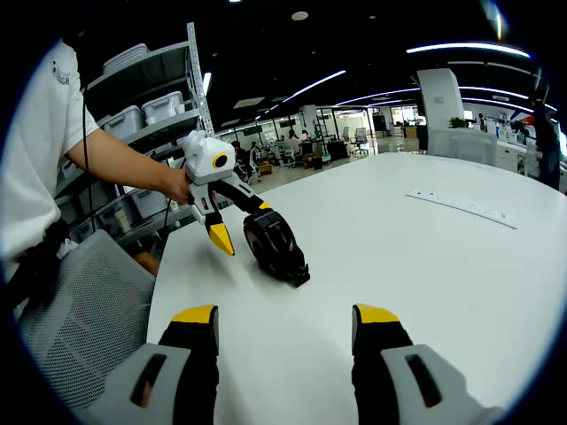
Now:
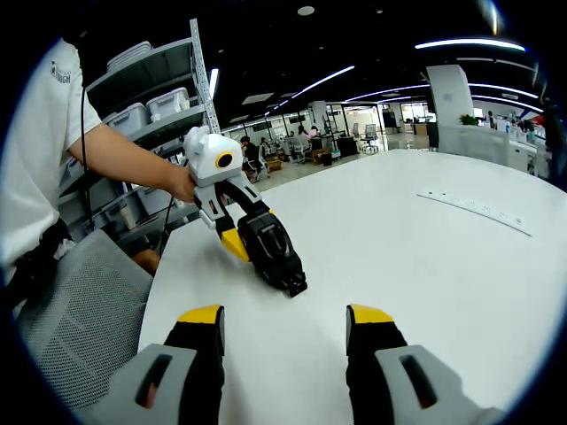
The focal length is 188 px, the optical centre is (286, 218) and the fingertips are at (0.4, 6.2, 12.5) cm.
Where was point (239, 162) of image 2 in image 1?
[232, 164]
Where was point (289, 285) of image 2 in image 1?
[294, 276]
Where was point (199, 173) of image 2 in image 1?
[198, 172]
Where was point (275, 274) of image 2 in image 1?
[281, 266]
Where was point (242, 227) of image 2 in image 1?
[248, 224]
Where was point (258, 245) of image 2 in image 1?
[266, 240]
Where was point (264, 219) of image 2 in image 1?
[270, 216]
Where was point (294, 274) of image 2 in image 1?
[298, 266]
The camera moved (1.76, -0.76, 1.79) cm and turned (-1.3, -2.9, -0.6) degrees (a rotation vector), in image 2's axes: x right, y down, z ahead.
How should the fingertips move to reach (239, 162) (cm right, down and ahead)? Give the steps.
In image 1: (232, 164)
Lens distortion: small
Corrected for the turn = (232, 164) rotated by (1.3, 2.9, 0.6) degrees = (242, 160)
Disparity in x = 242 − 239 = 3 px, too small to triangulate
Depth ≈ 26.3 cm
Right of the camera ≈ -7.0 cm
Down from the camera ≈ -8.2 cm
Offset = (right, down, depth) − fingertips = (-7.0, -8.2, 26.3) − (0.4, 6.2, 12.5) = (-7.4, -14.4, 13.8) cm
If I closed now, would that point be between the fingertips? no
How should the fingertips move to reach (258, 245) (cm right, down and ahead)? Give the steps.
In image 1: (266, 240)
Lens distortion: too large to triangulate
Depth ≈ 20.2 cm
Right of the camera = (x − centre x) × depth / focal length = (258 − 286) × 20.2 / 188 = -3.0 cm
Down from the camera = (y − centre y) × depth / focal length = (245 − 218) × 20.2 / 188 = 2.9 cm
Offset = (right, down, depth) − fingertips = (-3.0, 2.9, 20.2) − (0.4, 6.2, 12.5) = (-3.4, -3.3, 7.7) cm
If I closed now, would that point be between the fingertips? no
